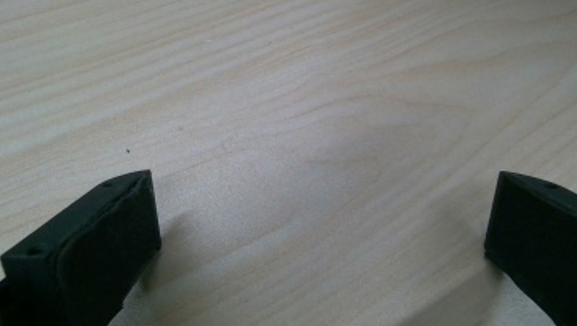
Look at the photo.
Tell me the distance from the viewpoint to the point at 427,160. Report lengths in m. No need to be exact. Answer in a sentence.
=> The distance between the lens and the point at 427,160 is 0.11 m.
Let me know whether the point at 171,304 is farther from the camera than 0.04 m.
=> yes
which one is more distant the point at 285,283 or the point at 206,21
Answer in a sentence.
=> From the camera's viewpoint, the farther of the point at 285,283 and the point at 206,21 is the point at 206,21.
